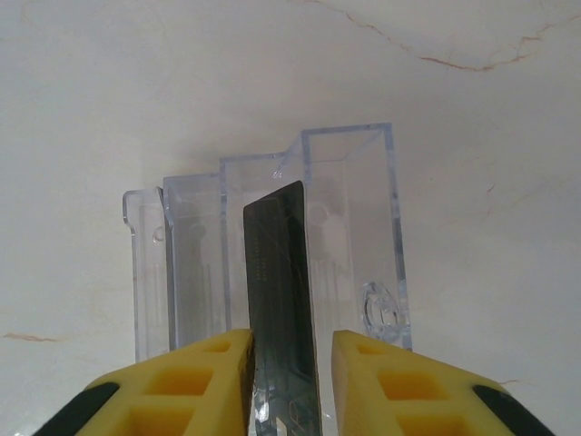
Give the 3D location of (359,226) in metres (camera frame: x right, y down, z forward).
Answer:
(0.037, 0.004, 0.187)

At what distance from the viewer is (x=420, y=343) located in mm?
182

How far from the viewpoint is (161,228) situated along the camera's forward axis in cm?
18.2

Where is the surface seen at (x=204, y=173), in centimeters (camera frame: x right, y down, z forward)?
(-4.4, -2.3, 18.6)

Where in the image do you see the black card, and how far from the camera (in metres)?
[282,301], 0.105 metres

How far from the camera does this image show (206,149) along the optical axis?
18.7cm

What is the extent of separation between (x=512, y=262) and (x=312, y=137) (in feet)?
0.41

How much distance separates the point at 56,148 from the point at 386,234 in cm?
17.8

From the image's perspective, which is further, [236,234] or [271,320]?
[236,234]

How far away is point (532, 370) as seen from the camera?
183 mm

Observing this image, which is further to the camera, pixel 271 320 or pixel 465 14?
pixel 465 14

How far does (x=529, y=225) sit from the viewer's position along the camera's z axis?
0.19m

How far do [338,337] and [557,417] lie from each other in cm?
17.4

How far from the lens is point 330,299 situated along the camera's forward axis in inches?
7.20

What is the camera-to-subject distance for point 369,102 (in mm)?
193

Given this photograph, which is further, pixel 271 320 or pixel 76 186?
pixel 76 186

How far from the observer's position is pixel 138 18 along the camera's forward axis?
0.19 meters

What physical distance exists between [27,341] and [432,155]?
0.751 ft

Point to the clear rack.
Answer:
(363, 228)
